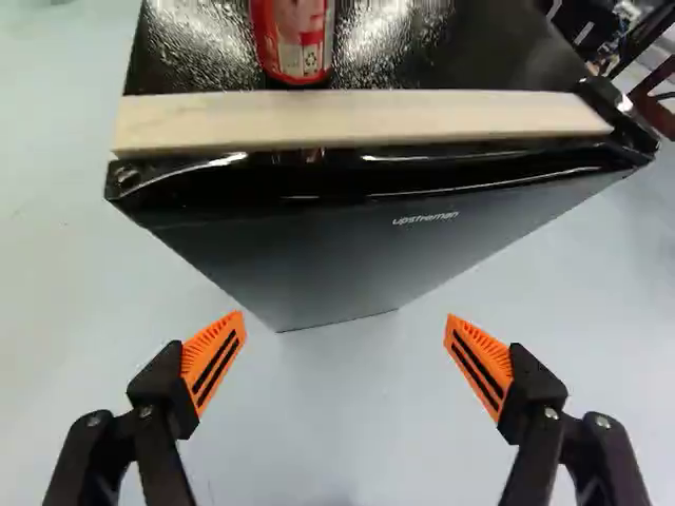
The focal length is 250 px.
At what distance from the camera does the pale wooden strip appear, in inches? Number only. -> 7.9
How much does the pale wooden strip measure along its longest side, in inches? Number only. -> 16.7
